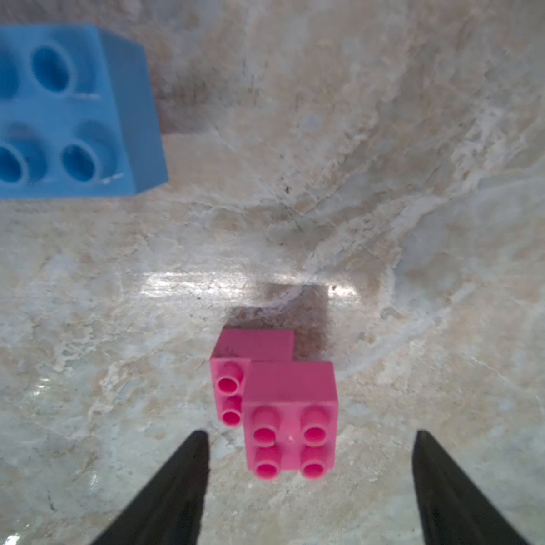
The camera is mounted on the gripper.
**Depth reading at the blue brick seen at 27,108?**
approx. 65 millimetres

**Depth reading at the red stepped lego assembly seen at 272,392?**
approx. 100 millimetres

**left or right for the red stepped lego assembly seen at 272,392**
left

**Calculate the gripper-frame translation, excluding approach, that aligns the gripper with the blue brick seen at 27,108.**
left 62 millimetres and up 88 millimetres

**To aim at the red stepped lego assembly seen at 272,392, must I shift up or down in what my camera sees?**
up

